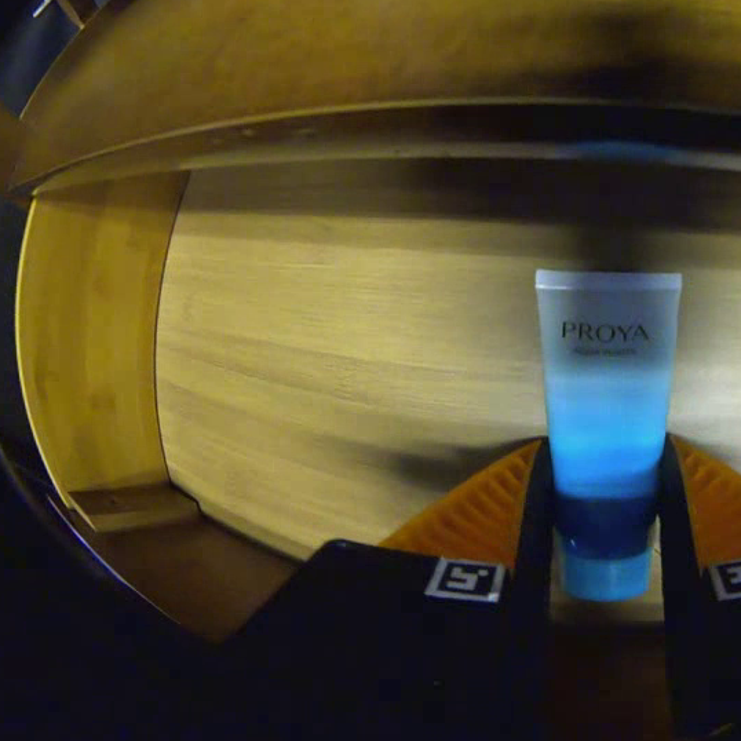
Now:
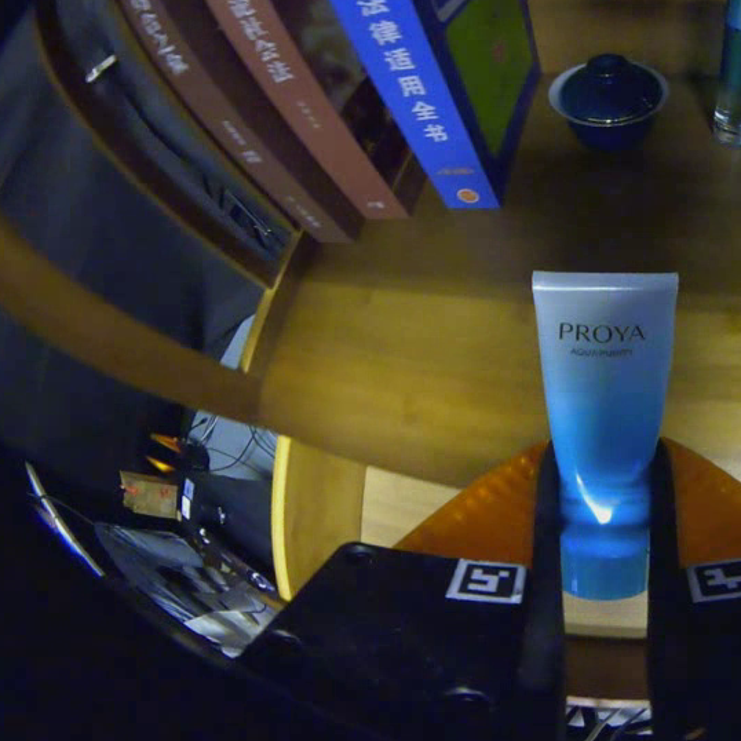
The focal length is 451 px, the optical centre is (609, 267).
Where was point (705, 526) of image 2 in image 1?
on the gripper
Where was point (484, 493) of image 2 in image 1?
on the gripper
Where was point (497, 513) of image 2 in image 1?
on the gripper
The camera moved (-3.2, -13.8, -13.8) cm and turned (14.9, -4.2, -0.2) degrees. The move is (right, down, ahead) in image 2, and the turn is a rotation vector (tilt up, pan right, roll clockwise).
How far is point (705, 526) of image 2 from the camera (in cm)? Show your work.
Match in image 1: it moves with the camera, so can't triangulate
Depth ~ 8.2 cm
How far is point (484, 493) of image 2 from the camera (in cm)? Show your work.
Match in image 1: it moves with the camera, so can't triangulate
Depth ~ 9.9 cm
